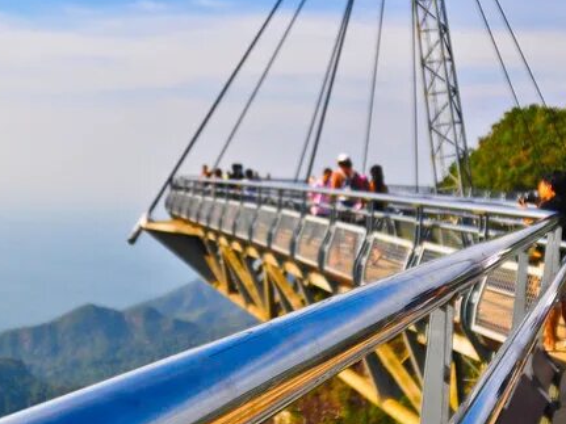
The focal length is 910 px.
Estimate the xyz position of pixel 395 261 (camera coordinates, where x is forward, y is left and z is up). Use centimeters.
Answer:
(1288, -157, -70)

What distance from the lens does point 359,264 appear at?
1351 centimetres

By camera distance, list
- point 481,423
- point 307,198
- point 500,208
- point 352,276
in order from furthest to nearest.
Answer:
point 307,198 > point 352,276 > point 500,208 > point 481,423

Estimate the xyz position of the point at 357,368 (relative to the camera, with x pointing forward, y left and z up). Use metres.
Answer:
(14.88, -1.20, -2.53)

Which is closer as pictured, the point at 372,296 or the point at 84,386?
the point at 84,386

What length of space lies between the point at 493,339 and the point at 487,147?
41163 millimetres

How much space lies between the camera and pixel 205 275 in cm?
3284

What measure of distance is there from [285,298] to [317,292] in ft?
8.70

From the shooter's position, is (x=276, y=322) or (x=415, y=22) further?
(x=415, y=22)

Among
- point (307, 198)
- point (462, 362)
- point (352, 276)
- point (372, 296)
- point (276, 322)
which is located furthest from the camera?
point (307, 198)

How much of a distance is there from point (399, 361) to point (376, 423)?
207 inches

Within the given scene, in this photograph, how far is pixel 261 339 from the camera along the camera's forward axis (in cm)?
100

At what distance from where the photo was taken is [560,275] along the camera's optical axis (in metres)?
5.16

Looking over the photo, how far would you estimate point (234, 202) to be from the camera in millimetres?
23434

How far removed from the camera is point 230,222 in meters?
23.0

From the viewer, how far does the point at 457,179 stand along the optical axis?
42506 mm

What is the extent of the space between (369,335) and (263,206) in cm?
1938

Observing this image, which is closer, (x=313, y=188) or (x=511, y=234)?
(x=511, y=234)

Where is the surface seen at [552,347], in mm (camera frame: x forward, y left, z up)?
(8451, -2444, -1232)

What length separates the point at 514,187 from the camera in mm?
44658

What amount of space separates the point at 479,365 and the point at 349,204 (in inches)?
411

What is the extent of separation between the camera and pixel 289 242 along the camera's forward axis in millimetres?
18002

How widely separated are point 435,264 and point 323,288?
15464 millimetres
